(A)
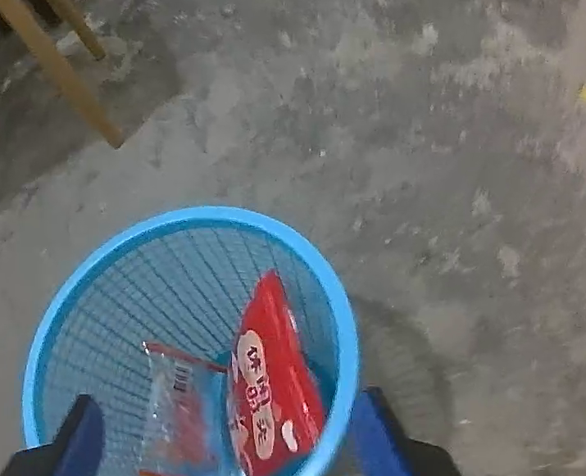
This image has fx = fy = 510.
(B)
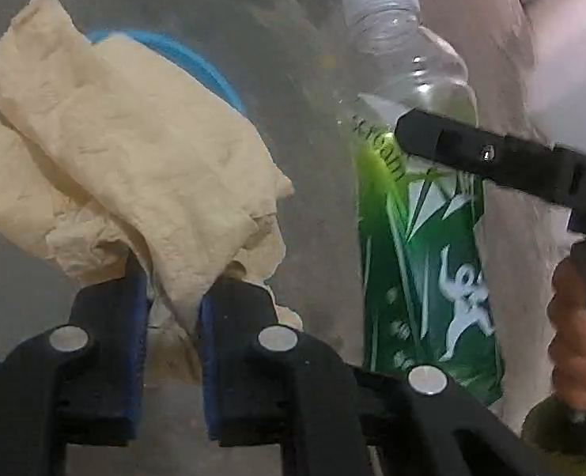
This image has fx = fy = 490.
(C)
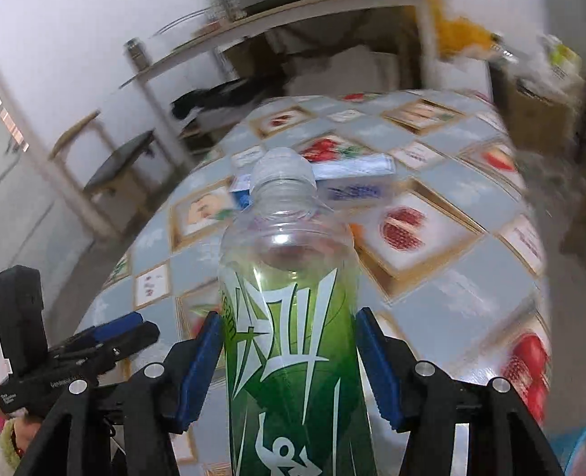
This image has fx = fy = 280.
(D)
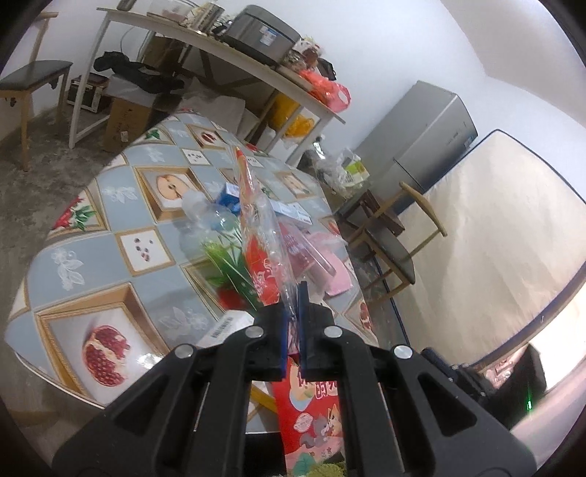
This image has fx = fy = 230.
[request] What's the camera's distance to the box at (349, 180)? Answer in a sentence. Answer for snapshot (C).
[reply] Its depth is about 11.9in.
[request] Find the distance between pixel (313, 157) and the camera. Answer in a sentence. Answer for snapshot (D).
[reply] I'd estimate 69.8in.
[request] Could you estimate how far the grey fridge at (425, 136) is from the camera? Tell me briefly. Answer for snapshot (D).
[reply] Approximately 60.1in.
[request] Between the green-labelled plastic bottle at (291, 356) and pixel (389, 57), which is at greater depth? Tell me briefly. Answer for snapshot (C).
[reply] Pixel (389, 57), I'd say.
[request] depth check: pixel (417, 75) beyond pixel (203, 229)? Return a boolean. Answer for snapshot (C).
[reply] true
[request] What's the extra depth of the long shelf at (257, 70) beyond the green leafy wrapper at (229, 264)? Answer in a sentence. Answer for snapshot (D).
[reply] The gap is 14.2in.
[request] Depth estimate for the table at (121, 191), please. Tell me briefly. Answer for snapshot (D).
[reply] 10.3in or so.
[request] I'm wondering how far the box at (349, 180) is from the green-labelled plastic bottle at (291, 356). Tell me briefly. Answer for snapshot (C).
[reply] 9.6in or so.
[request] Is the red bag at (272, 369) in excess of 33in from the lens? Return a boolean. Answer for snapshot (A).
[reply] false
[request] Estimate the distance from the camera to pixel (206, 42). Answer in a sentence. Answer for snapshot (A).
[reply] That's 34.5in.
